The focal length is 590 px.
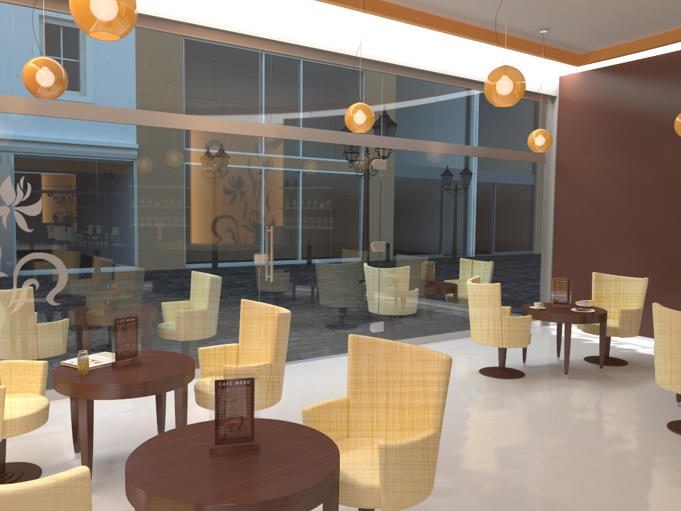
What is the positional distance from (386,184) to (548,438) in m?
3.70

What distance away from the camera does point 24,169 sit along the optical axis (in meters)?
5.03

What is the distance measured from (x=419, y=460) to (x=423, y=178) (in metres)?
5.31

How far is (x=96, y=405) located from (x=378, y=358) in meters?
3.08

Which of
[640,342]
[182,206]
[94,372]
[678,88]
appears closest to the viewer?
[94,372]

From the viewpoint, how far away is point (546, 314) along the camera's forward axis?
6.22 m

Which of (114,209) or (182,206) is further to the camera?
(182,206)

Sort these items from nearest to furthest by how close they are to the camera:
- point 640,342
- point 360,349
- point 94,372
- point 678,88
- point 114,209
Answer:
point 360,349
point 94,372
point 114,209
point 678,88
point 640,342

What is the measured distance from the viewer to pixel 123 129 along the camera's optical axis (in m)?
5.46

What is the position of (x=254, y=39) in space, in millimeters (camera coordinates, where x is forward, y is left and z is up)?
(6131, 895, 2244)

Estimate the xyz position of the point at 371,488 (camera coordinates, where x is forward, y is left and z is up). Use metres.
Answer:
(2.67, -0.14, -1.05)

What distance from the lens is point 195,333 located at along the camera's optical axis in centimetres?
598

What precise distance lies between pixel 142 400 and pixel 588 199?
662 cm

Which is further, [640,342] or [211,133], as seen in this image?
[640,342]

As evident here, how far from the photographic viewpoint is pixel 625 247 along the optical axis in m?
8.10

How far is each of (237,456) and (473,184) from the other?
20.8ft

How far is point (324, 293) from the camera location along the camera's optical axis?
6836mm

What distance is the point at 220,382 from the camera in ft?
8.00

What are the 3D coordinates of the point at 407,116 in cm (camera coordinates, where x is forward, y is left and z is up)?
(737, -84, 174)

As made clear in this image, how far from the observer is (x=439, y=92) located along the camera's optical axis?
7.64 metres

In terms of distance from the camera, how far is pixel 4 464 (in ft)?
12.1

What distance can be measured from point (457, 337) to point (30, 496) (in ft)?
23.2

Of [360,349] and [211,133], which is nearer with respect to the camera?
[360,349]
